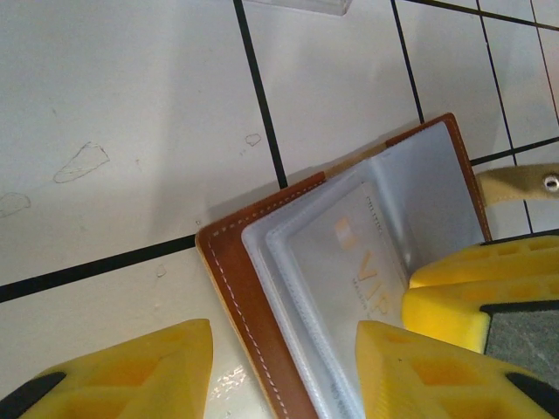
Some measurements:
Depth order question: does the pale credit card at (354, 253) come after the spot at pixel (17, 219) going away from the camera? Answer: yes
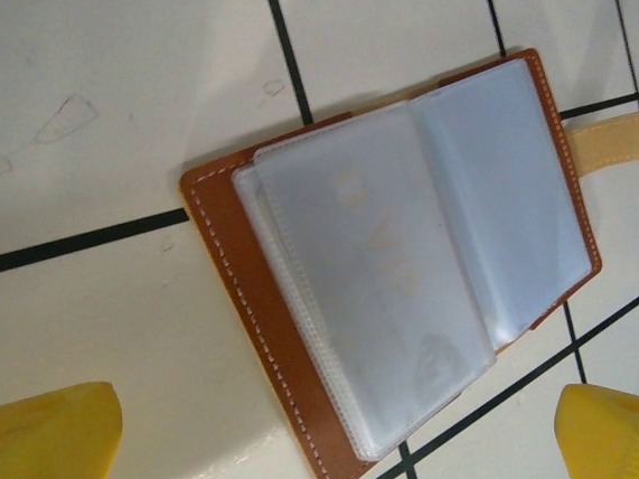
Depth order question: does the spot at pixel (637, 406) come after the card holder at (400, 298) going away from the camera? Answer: no
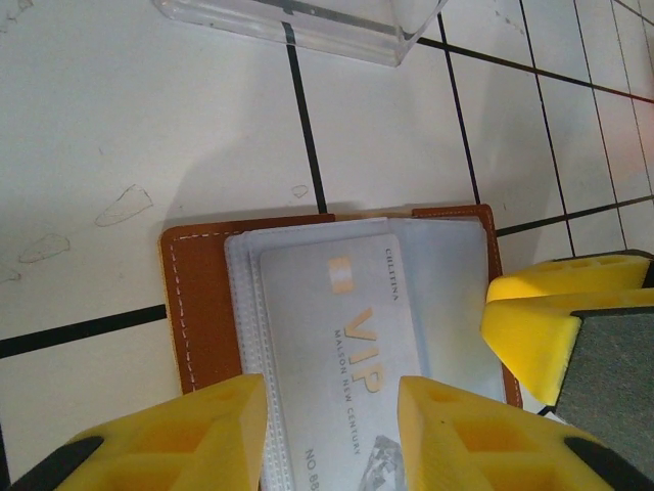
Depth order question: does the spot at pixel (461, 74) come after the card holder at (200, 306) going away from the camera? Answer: yes
